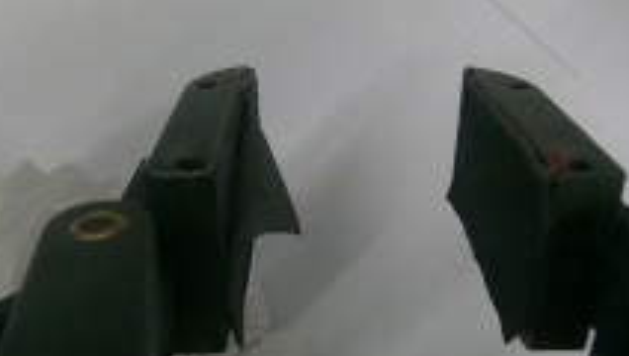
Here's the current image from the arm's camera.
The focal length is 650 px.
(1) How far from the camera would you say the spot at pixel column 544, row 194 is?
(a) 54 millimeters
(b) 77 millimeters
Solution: (b) 77 millimeters
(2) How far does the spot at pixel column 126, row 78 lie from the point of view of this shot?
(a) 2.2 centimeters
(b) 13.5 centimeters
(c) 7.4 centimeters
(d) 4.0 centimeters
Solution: (b) 13.5 centimeters
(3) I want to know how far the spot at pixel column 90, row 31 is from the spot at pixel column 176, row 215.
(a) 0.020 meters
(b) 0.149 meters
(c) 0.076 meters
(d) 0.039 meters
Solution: (c) 0.076 meters
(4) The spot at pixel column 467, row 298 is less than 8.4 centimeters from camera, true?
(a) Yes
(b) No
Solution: (b) No
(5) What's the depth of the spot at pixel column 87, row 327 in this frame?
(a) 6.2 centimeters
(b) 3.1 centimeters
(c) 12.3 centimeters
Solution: (a) 6.2 centimeters
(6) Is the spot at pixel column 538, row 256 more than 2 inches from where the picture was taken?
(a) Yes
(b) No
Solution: (a) Yes
